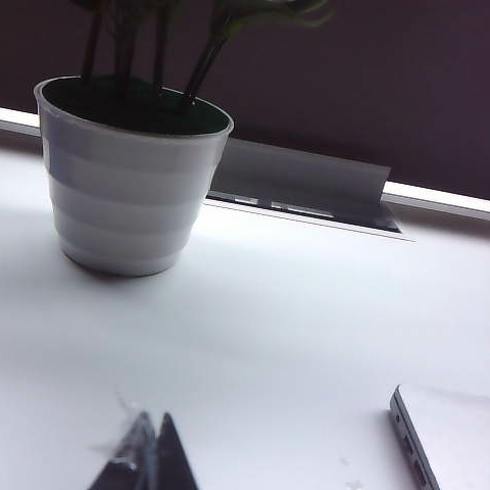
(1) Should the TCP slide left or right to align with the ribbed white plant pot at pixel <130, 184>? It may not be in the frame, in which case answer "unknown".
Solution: Left
